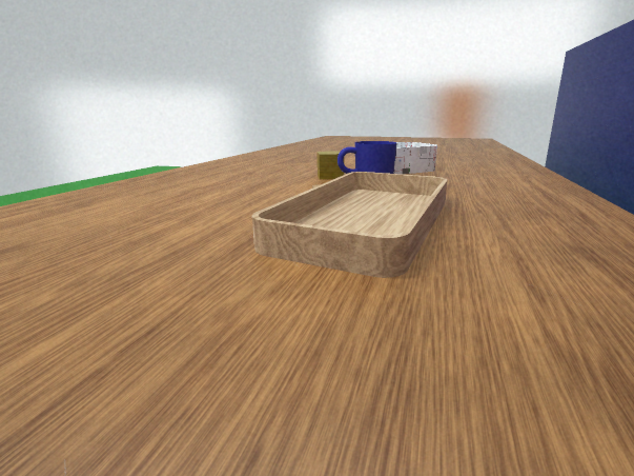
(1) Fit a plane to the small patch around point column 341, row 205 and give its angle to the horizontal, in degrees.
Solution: 0
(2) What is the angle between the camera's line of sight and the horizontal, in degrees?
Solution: 20
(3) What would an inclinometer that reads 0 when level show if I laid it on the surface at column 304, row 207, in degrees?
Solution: 90
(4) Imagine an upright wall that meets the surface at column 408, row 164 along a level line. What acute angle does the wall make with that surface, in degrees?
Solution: 0
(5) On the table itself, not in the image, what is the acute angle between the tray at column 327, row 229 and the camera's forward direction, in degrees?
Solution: 27
